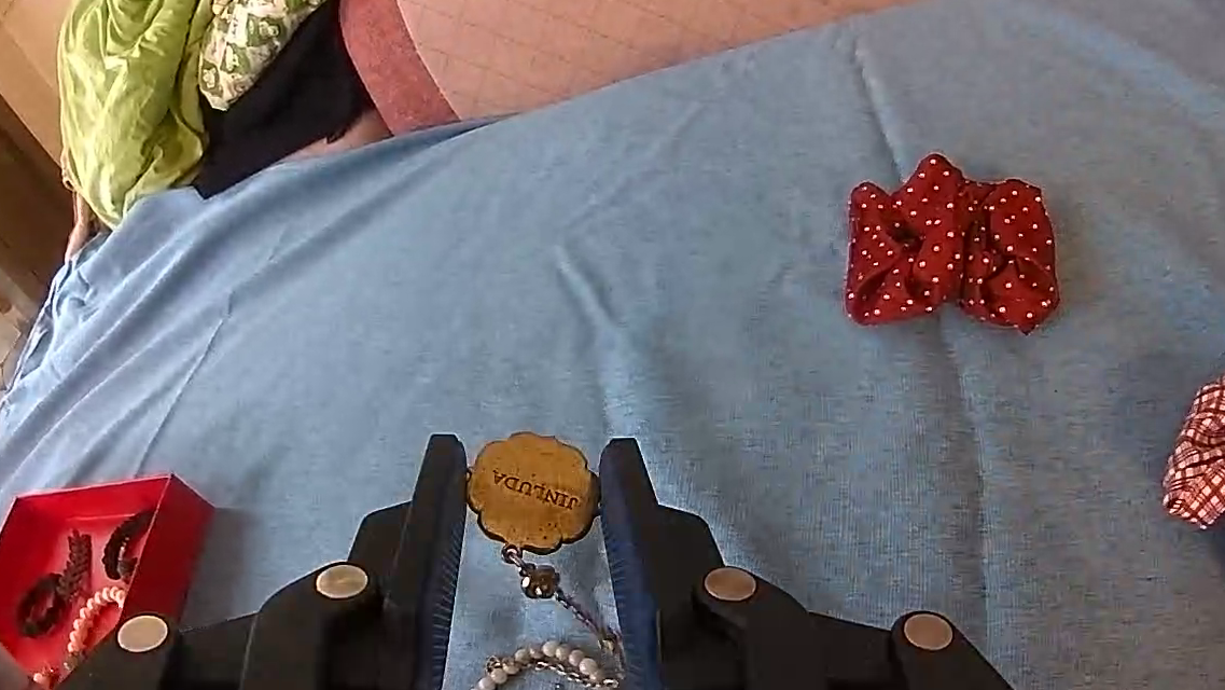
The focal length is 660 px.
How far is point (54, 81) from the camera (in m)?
1.05
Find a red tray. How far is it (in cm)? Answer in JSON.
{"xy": [31, 540], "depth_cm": 39.6}
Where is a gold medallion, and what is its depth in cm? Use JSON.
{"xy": [528, 486], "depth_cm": 11.2}
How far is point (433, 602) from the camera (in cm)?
7.9
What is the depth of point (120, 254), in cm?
68.9
